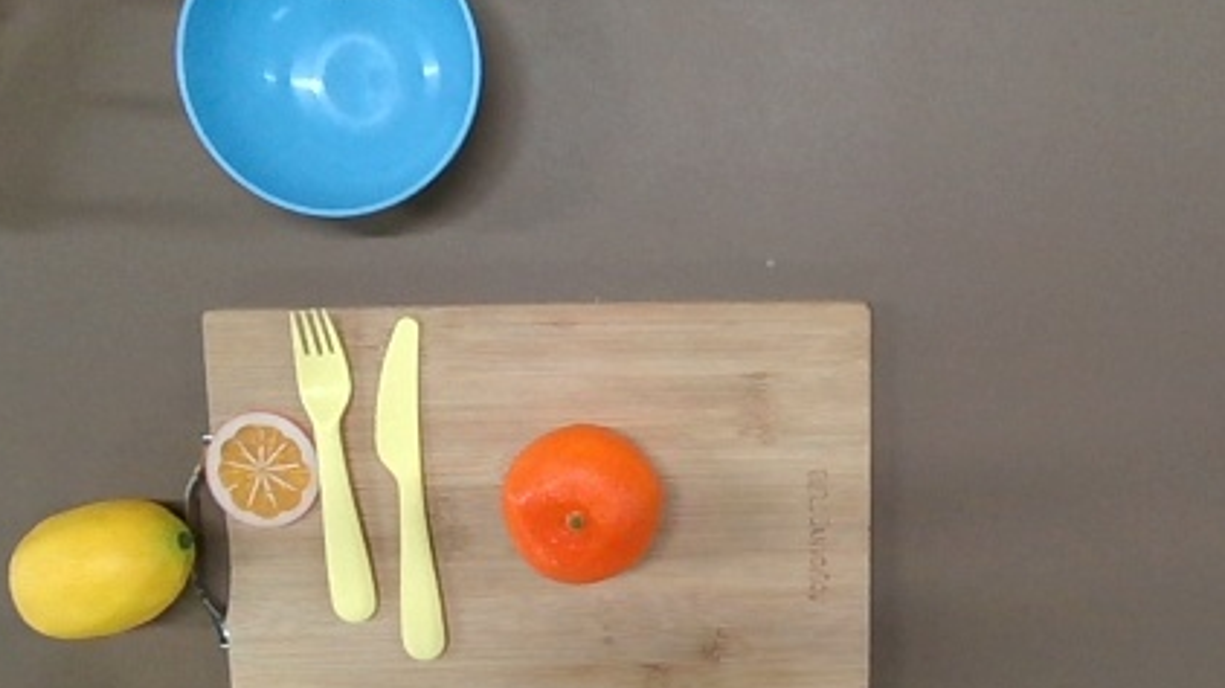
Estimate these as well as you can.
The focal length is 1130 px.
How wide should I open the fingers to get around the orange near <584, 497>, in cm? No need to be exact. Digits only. 7
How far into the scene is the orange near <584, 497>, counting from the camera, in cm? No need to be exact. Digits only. 51
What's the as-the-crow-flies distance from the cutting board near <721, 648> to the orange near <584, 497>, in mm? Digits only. 122
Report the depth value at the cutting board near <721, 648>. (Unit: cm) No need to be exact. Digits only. 58
